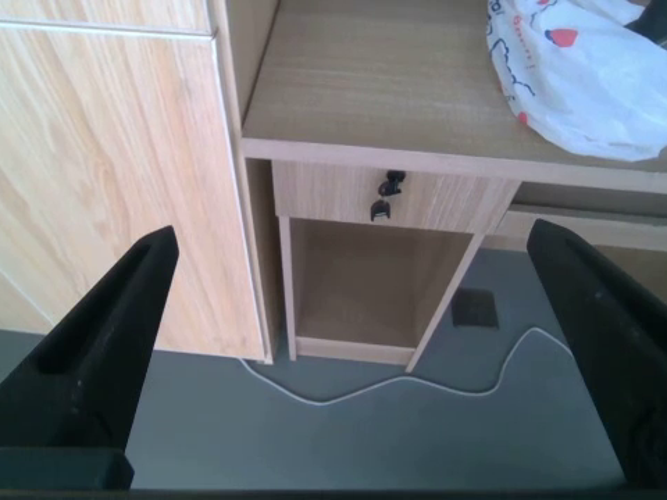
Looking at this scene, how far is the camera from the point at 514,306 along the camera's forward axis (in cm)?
119.8

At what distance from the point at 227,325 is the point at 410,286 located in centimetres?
43.4

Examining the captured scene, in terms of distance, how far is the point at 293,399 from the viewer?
101.7cm

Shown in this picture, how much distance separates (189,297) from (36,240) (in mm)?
249

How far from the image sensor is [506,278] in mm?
1245

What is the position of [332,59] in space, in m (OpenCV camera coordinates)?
(-0.002, -0.242, 0.584)

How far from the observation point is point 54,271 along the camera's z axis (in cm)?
73.7

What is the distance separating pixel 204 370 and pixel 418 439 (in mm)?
503

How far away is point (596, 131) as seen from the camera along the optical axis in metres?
0.475

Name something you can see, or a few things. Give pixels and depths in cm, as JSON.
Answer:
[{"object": "key", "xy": [382, 206], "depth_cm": 54.6}]

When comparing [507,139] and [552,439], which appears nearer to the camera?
[507,139]

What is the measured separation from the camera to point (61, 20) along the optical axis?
1.305 ft

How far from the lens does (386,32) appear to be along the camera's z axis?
0.626 m

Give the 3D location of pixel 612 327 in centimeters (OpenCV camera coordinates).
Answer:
(5.7, 1.6, 9.6)

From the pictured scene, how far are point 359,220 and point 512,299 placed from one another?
758mm

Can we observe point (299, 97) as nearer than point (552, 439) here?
Yes

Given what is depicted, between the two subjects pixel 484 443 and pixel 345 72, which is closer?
pixel 345 72

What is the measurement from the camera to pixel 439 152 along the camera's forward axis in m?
0.494
